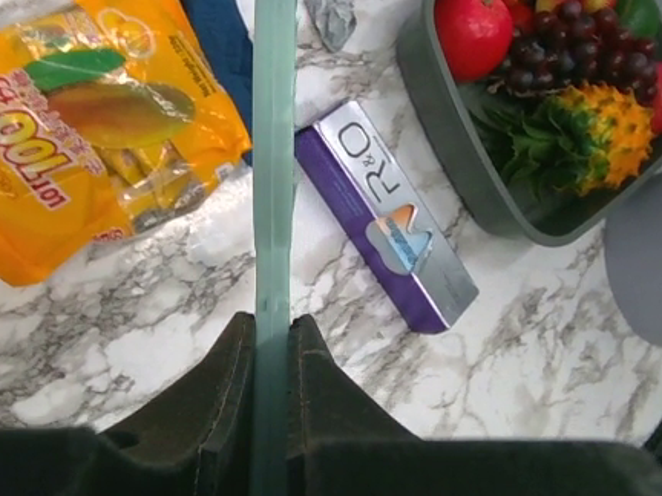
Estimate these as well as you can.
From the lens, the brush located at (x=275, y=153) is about 5.4 inches away.
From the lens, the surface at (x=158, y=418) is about 3.2 inches away.
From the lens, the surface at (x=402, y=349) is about 19.3 inches away.
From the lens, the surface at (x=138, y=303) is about 15.0 inches away.
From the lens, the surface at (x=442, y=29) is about 19.8 inches away.
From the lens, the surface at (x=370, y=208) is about 17.4 inches away.
